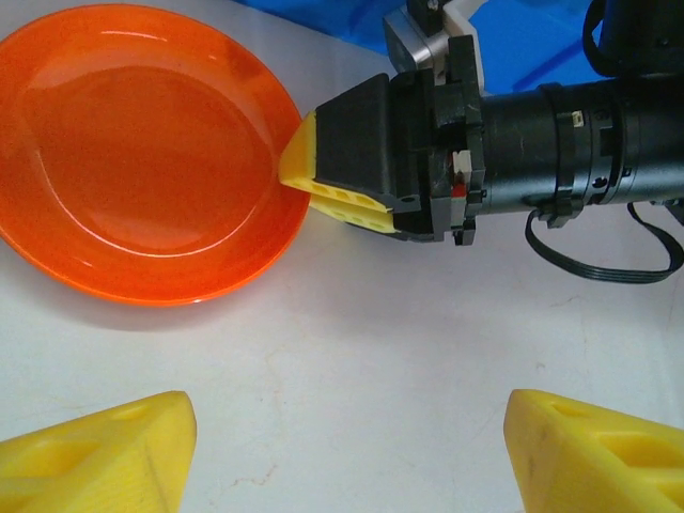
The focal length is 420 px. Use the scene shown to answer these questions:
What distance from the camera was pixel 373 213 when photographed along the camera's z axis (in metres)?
0.218

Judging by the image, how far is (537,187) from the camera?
0.580ft

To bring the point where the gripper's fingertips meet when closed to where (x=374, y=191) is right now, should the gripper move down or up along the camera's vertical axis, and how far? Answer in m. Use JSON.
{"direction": "up", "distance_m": 0.062}

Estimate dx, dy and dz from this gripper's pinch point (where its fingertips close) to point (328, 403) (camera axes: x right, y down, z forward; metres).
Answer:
(-0.009, 0.044, 0.132)

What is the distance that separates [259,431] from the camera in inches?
8.12

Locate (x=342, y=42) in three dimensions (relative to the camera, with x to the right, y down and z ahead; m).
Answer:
(0.000, -0.144, 0.281)

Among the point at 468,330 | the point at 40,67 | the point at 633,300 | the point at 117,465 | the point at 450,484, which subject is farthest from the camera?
the point at 633,300

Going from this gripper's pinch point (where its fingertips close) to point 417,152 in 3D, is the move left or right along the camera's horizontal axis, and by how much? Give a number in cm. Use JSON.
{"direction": "right", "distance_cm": 3.0}

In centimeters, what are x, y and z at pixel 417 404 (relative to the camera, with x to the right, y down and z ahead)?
(4.4, 8.8, 24.9)

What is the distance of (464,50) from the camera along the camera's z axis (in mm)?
166

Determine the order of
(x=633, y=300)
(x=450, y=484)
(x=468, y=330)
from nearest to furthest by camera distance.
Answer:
(x=450, y=484) < (x=468, y=330) < (x=633, y=300)

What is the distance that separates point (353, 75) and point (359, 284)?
0.141 meters

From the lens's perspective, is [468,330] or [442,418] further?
[468,330]

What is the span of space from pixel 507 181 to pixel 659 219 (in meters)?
0.348

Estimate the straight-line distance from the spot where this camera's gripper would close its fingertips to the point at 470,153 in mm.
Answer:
110

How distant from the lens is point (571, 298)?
333 millimetres

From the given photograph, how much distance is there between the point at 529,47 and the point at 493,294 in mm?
167

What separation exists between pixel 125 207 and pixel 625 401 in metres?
0.385

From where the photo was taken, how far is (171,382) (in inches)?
7.61

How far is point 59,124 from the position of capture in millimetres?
186

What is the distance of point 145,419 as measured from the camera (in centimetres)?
7.7

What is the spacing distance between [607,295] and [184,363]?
33.9 centimetres

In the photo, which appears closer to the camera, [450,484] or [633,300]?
[450,484]

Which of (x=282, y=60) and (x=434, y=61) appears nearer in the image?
(x=434, y=61)

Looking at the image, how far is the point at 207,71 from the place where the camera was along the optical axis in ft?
0.730

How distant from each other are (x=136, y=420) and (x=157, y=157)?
16.0 cm

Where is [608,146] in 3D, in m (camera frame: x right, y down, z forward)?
(0.107, -0.044, 0.167)
